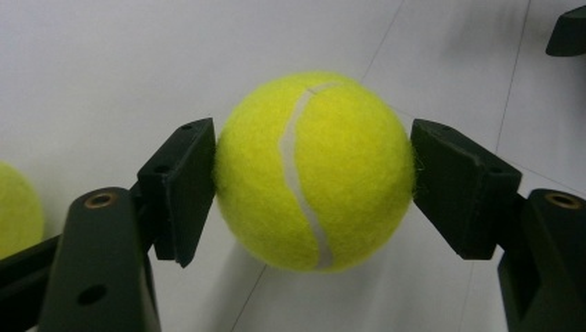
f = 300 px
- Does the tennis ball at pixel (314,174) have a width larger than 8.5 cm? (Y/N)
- N
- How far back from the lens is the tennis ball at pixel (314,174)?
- Approximately 3.4 in
